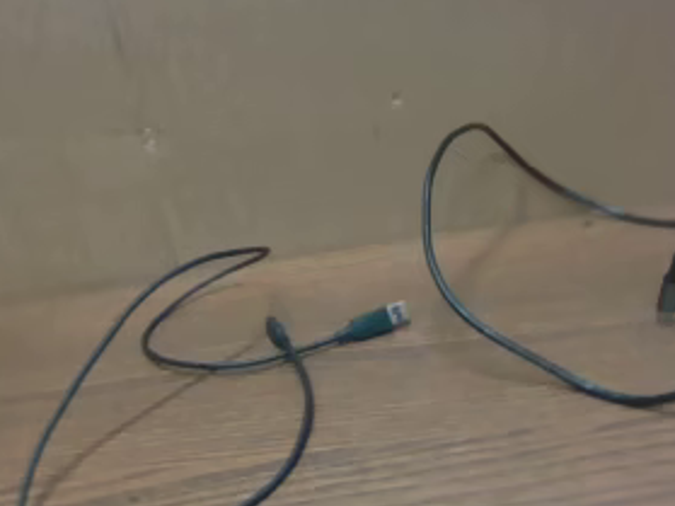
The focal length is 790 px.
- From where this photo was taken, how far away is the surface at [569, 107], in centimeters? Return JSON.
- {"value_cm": 59.5}
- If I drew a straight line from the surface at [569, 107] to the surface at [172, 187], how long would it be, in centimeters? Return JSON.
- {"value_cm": 30.6}
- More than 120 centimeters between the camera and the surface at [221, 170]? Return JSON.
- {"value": false}
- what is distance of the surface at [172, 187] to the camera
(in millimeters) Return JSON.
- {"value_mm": 623}
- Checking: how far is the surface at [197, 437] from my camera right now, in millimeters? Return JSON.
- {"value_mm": 435}
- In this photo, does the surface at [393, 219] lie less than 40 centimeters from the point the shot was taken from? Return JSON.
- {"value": false}
